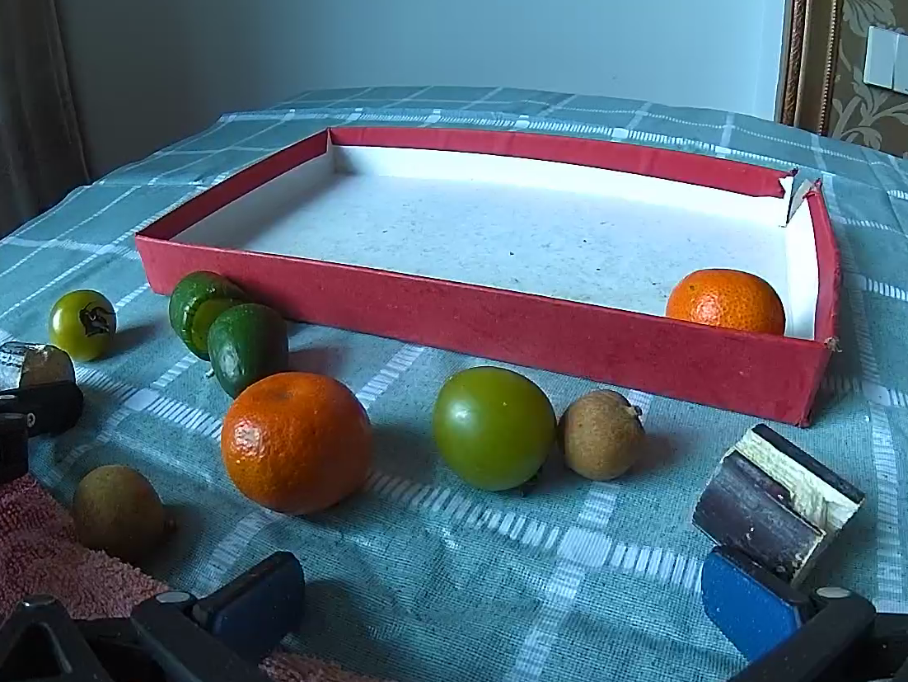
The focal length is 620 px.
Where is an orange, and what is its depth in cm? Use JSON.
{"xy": [297, 439], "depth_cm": 15.7}
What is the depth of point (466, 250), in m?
0.300
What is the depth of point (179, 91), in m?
0.863
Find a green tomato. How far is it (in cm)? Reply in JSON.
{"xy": [494, 424], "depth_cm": 16.3}
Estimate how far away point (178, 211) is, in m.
0.285
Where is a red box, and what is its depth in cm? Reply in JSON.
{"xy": [444, 209], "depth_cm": 34.0}
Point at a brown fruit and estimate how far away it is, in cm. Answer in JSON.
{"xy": [600, 428], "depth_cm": 17.1}
